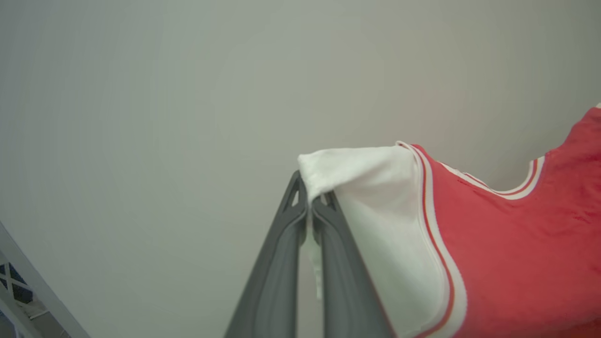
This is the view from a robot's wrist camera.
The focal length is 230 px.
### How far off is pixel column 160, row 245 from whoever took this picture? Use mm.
Approx. 305 mm.

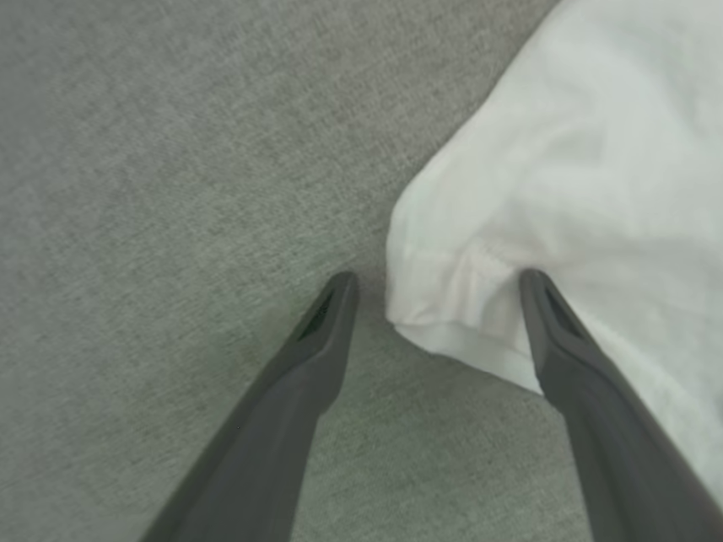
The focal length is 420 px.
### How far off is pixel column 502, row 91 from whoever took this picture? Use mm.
Approx. 88 mm.

